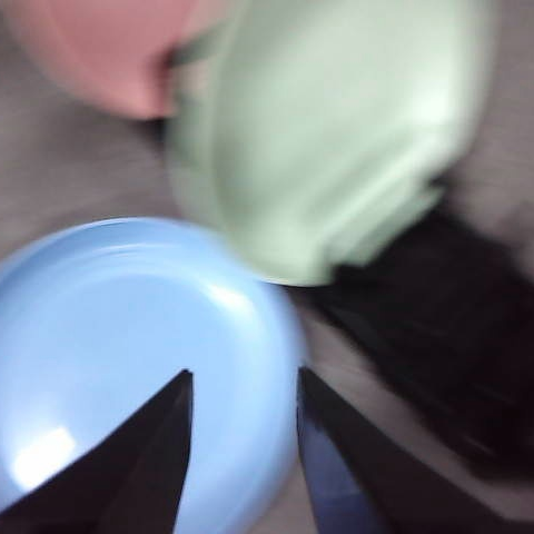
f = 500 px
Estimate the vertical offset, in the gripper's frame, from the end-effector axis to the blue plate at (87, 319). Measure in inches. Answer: 2.6 down
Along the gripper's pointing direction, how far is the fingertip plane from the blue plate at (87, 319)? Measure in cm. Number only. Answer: 16.4
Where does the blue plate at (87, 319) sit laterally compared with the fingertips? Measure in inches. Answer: 3.7 to the left
